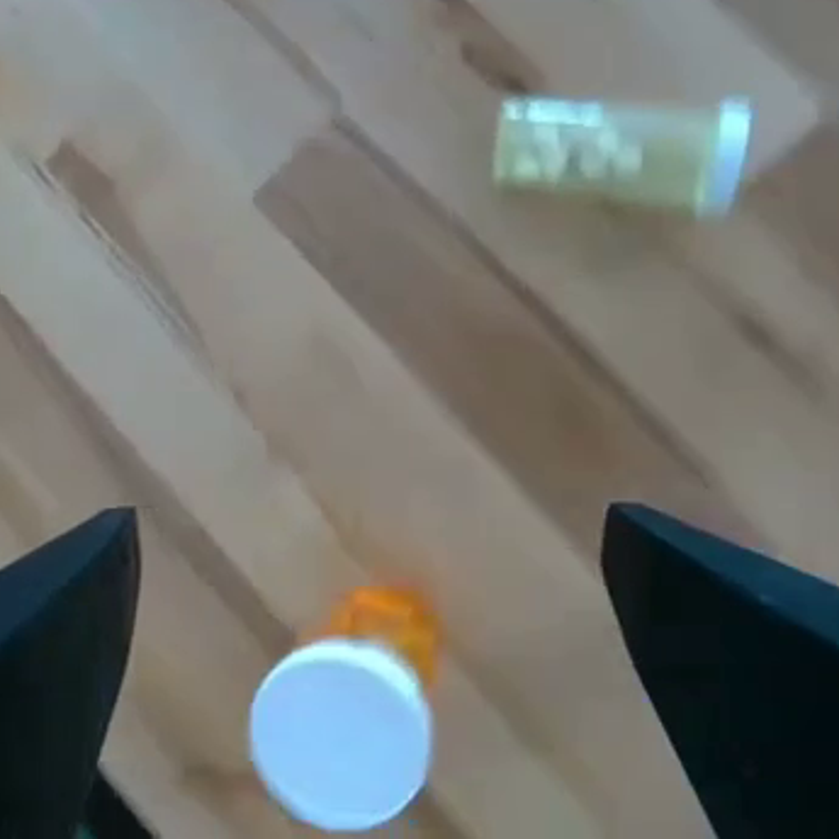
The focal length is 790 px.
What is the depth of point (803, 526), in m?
0.222
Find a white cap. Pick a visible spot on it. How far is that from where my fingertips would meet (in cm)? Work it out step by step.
Where the fingertips would meet: at (383, 537), depth ≈ 10.9 cm
White cap: at (336, 716), depth ≈ 19.2 cm
Forward = object depth - fingertip depth = 19.2 - 10.9 = 8.3 cm
Right of the fingertips ≈ -0.3 cm
Down from the fingertips ≈ 5.8 cm
Distance = sqrt(forward^2 + right^2 + down^2) = sqrt(8.3^2 + (-0.3)^2 + 5.8^2) = 10.1 cm
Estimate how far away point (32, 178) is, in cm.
27.4
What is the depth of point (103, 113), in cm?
26.5
